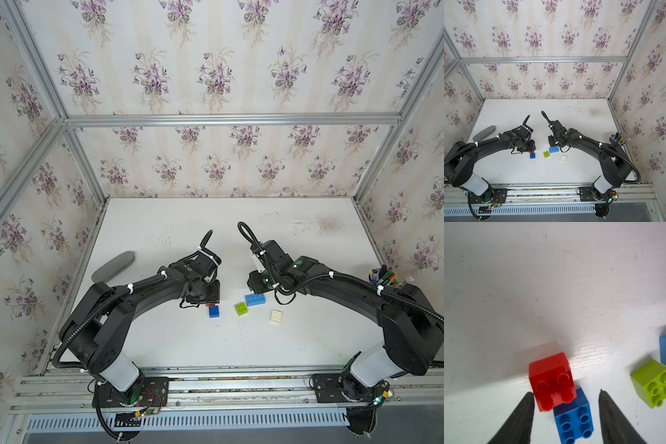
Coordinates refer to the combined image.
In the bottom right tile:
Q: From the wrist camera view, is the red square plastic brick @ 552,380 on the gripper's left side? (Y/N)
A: Y
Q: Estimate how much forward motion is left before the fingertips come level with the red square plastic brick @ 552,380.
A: Approx. 0.9 centimeters
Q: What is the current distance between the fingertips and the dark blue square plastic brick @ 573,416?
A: Approx. 2.9 centimeters
